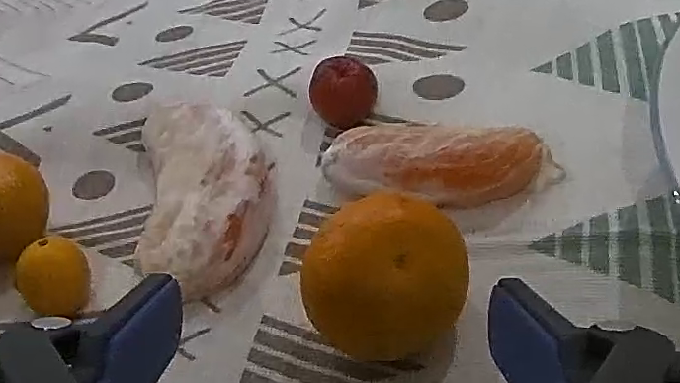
Which of the red fruit located at (341,81) or the small orange fruit located at (385,273) survives longer if the picture is cropped upward from its bottom? Answer in JSON.
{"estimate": "the red fruit"}
If they were exactly equal in size, which would fill more of the frame: the red fruit located at (341,81) or the small orange fruit located at (385,273)? Answer in JSON.
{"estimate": "the small orange fruit"}
If you spun the picture half a turn, which of the red fruit located at (341,81) or the small orange fruit located at (385,273) would sit lower in the frame? Answer in JSON.
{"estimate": "the red fruit"}
